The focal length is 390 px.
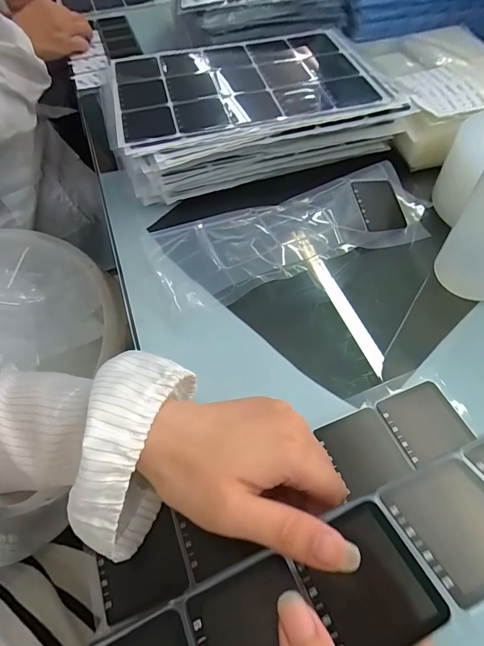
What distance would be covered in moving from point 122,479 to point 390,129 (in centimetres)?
42.5

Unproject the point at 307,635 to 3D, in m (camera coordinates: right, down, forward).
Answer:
(0.027, 0.126, 0.159)

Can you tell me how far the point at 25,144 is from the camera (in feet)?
2.320

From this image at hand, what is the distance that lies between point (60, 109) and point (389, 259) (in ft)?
2.973

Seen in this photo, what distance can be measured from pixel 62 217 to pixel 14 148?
0.513 feet

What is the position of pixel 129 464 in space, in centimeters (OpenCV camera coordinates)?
(-6.0, 7.6, 20.9)

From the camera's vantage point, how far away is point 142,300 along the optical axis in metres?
0.359

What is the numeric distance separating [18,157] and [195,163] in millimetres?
523

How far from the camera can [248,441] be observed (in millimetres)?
210

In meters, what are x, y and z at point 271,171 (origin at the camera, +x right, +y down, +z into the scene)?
(0.032, -0.165, 0.426)

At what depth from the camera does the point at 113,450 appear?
20.5 cm

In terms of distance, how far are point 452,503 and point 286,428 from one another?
0.286 ft

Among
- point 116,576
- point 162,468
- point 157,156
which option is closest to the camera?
point 162,468

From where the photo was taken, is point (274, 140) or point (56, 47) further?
point (56, 47)

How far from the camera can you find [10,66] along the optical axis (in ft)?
1.864

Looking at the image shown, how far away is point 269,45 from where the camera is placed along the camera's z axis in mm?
489

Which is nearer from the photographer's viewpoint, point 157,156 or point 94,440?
point 94,440

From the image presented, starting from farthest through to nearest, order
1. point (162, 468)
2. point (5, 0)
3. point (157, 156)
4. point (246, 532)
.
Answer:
point (5, 0) > point (157, 156) > point (162, 468) > point (246, 532)

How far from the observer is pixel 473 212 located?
30.2 cm

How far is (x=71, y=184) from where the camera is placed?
2.696 feet

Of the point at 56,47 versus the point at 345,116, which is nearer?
the point at 345,116

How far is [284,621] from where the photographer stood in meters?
0.166

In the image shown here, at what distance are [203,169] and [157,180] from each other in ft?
0.157
